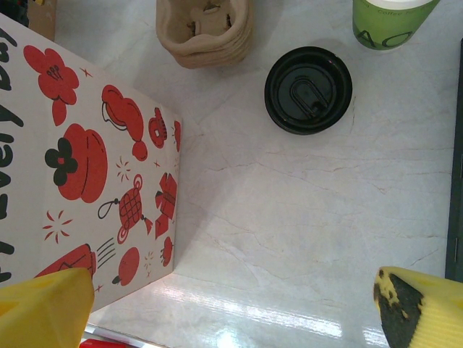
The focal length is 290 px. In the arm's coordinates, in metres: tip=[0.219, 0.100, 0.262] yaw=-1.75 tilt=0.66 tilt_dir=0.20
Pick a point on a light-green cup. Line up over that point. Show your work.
Light-green cup: pixel (385, 23)
Spot straight below the gripper: (291, 234)
Offset right in the picture ≈ 0.099 m
Offset up in the picture ≈ 0.193 m
Picture right, in the arm's axes = (cos(yaw), sin(yaw)) = (cos(-1.75), sin(-1.75)) = (-0.178, -0.984)
Picture up, in the arm's axes = (-sin(yaw), cos(yaw)) = (0.984, -0.178)
Move = offset right * picture right + offset up * picture up = 0.099 * (-0.178, -0.984) + 0.193 * (0.984, -0.178) = (0.172, -0.132) m
Target = tip + move = (0.219, 0.100) + (0.172, -0.132) = (0.391, -0.032) m
Distance to move = sqrt(0.172^2 + (-0.132)^2) = 0.217 m
Already lined up (within 0.02 m)? 0.217 >= 0.02, so no
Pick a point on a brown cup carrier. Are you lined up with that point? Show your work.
Brown cup carrier: pixel (200, 21)
Spot straight below the gripper: (291, 234)
Offset right in the picture ≈ -0.095 m
Offset up in the picture ≈ 0.261 m
Picture right, in the arm's axes = (cos(yaw), sin(yaw)) = (cos(-1.75), sin(-1.75)) = (-0.178, -0.984)
Picture up, in the arm's axes = (-sin(yaw), cos(yaw)) = (0.984, -0.178)
Move = offset right * picture right + offset up * picture up = -0.095 * (-0.178, -0.984) + 0.261 * (0.984, -0.178) = (0.274, 0.047) m
Target = tip + move = (0.219, 0.100) + (0.274, 0.047) = (0.493, 0.147) m
Distance to move = sqrt(0.274^2 + 0.047^2) = 0.278 m
Lined up (within 0.02 m)? 0.278 >= 0.02, so no
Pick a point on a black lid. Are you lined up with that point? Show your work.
Black lid: pixel (309, 83)
Spot straight below the gripper: (291, 234)
Offset right in the picture ≈ 0.030 m
Offset up in the picture ≈ 0.167 m
Picture right, in the arm's axes = (cos(yaw), sin(yaw)) = (cos(-1.75), sin(-1.75)) = (-0.178, -0.984)
Picture up, in the arm's axes = (-sin(yaw), cos(yaw)) = (0.984, -0.178)
Move = offset right * picture right + offset up * picture up = 0.030 * (-0.178, -0.984) + 0.167 * (0.984, -0.178) = (0.159, -0.059) m
Target = tip + move = (0.219, 0.100) + (0.159, -0.059) = (0.378, 0.041) m
Distance to move = sqrt(0.159^2 + (-0.059)^2) = 0.170 m
Lined up (within 0.02 m)? 0.170 >= 0.02, so no
